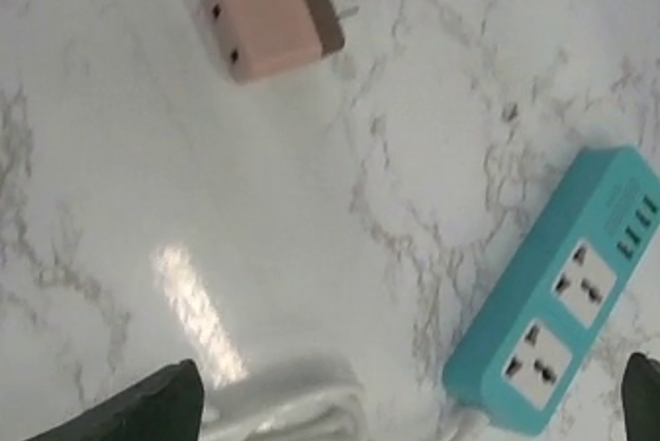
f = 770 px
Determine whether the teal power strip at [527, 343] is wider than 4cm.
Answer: yes
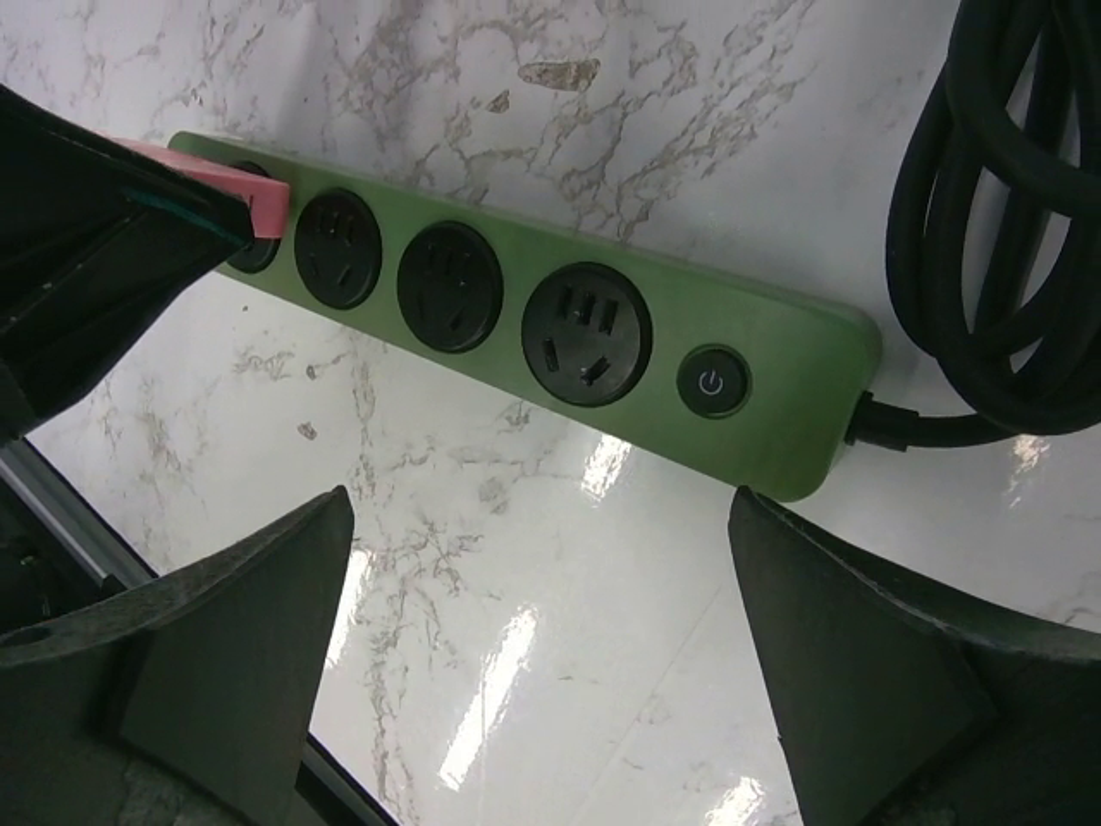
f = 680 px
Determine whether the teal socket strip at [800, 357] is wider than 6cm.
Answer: no
